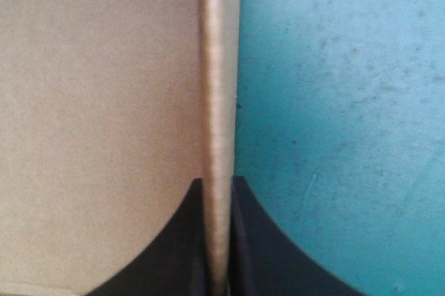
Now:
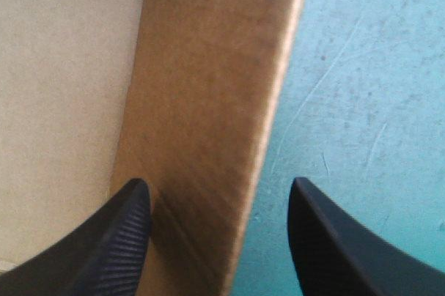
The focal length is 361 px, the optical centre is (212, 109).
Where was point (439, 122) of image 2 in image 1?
[380, 173]
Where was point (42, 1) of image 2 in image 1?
out of view
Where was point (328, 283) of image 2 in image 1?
on the gripper
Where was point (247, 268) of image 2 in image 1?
out of view
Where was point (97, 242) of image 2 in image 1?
on the gripper
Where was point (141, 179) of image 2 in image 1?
on the gripper
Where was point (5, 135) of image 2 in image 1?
out of view
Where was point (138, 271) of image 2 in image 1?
on the gripper
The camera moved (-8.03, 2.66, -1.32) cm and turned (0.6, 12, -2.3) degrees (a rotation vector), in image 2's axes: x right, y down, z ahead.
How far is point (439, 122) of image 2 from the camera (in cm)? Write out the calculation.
In image 1: (380, 173)
Lens distortion: small
Without the rotation = (380, 173) rotated by (-0.6, -12, 2.3) degrees = (293, 177)
Parallax in x = 293 - 439 = -146 px
Pixels from centre = 293 - 212 = 81 px
Depth = (focal length * move right - pixels from centre * move ahead) / parallax = (361 * (-8.03) - 81 * (-1.32)) / (-146) = (-2898.83 - (-106.92)) / (-146) = -2791.91 / (-146) = 19.1 cm
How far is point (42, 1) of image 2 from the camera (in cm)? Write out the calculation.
In image 1: out of view, so can't triangulate
Estimated depth ~ 17.8 cm
